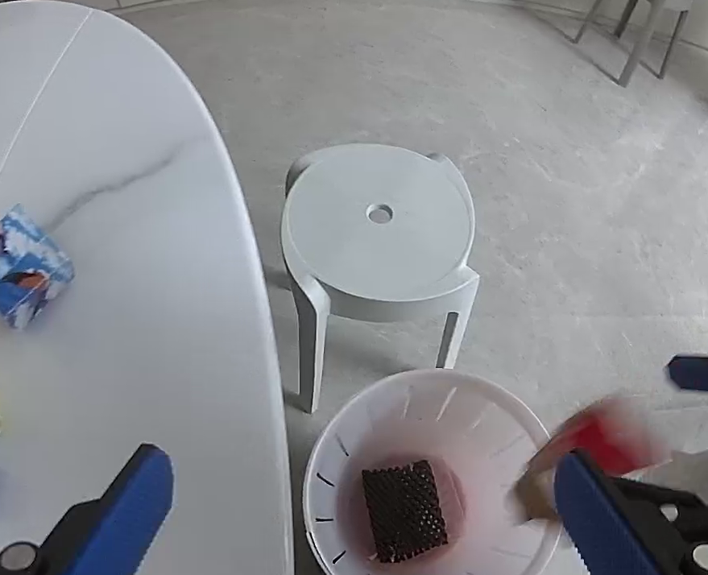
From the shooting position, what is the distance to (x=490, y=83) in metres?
1.480

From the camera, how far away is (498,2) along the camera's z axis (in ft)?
5.689

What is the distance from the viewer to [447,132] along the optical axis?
53.38 inches

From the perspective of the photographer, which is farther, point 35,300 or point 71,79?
point 71,79

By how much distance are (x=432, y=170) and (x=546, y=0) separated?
1.559 m

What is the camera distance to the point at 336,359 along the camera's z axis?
102.5 centimetres

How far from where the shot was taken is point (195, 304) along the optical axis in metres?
0.260

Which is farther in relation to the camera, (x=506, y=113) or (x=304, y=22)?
(x=304, y=22)

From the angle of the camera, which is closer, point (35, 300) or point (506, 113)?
point (35, 300)

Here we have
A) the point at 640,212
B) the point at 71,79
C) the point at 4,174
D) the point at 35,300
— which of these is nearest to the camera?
the point at 35,300

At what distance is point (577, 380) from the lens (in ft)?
3.326

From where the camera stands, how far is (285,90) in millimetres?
1427

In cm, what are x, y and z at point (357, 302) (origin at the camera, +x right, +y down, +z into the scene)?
(0.4, 1.9, 63.6)

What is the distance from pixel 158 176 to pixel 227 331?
124mm

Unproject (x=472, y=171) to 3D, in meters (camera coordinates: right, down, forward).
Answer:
(0.316, -0.314, 1.286)

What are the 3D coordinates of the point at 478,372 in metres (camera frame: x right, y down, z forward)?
(0.265, 0.178, 1.018)

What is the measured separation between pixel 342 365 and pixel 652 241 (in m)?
0.930

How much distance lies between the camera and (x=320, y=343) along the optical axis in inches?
28.84

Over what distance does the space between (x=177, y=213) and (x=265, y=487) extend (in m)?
0.170

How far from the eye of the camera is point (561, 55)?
160.1 centimetres

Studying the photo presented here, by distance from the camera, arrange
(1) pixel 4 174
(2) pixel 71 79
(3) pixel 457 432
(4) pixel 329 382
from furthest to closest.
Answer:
(4) pixel 329 382, (3) pixel 457 432, (2) pixel 71 79, (1) pixel 4 174

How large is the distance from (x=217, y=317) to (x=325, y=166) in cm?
50.2

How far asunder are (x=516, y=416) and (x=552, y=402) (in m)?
0.597
